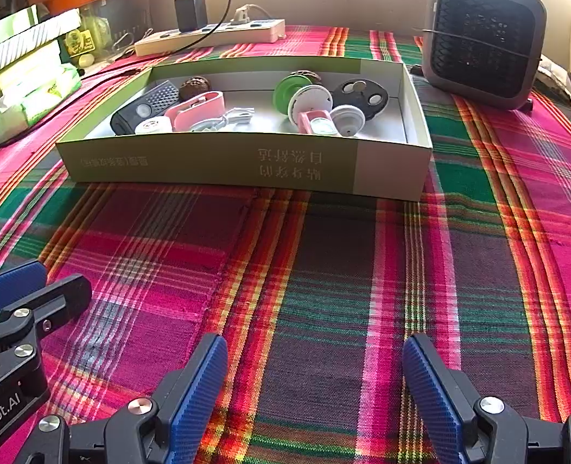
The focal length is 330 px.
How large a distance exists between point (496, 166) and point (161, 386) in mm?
233

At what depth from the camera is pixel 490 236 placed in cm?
15.4

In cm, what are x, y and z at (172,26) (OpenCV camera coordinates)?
(-26.0, -46.1, 61.8)

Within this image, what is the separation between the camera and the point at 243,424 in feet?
0.334

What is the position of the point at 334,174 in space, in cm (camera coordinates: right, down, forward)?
(2.5, -3.0, 17.0)

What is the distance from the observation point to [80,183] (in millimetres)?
215

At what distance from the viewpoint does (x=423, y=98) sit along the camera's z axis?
10.83 inches

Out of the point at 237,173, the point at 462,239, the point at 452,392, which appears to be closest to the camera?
the point at 452,392

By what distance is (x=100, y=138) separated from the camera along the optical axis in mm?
180

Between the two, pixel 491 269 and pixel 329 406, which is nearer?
pixel 329 406

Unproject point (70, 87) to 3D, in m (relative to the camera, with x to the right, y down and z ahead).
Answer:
(-0.310, -0.211, 0.374)

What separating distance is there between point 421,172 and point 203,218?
0.116m

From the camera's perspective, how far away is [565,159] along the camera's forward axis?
21.0 centimetres

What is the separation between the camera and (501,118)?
0.254 meters

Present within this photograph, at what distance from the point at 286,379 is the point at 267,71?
25.4 cm

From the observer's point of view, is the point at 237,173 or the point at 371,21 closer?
the point at 237,173

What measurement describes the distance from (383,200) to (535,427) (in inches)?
5.42

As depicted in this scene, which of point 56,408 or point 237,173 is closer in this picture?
point 56,408

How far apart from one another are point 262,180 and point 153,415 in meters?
0.137

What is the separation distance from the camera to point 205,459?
0.303ft

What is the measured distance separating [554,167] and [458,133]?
8.7cm

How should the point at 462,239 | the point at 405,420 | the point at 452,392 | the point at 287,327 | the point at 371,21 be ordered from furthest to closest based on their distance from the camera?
the point at 371,21 → the point at 462,239 → the point at 287,327 → the point at 405,420 → the point at 452,392

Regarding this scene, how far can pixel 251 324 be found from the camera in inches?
5.13
